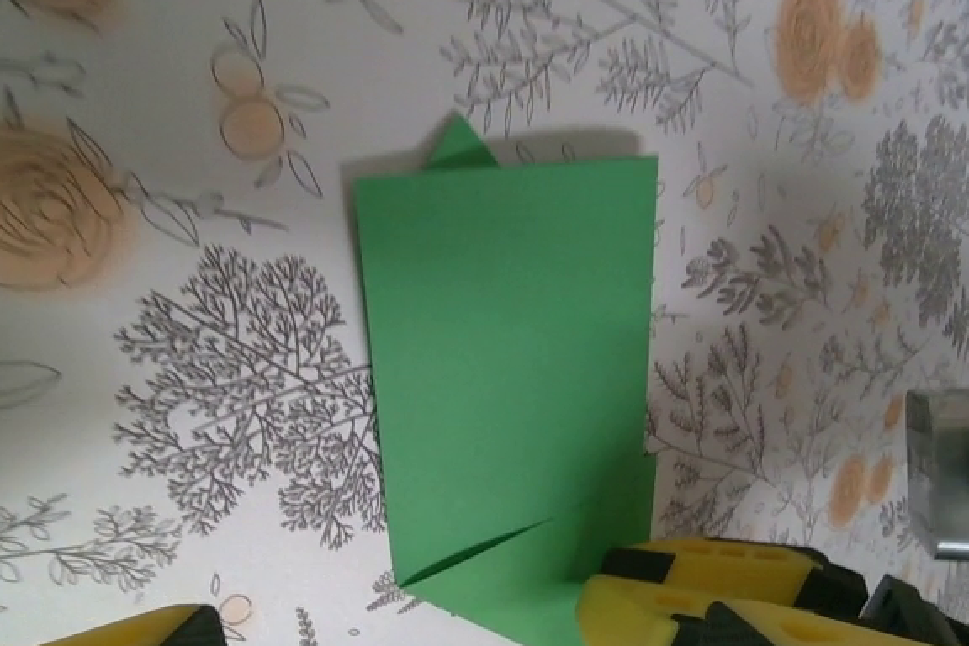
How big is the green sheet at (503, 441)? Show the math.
Physical size ≈ 13.4 cm
Endpoints: (502, 634), (505, 168)
Size in pixels = √((505 - 502)² + (634 - 168)²) = 466 px
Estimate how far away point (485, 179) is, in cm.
15.8
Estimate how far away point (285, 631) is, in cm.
15.5
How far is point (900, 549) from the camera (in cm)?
40.4
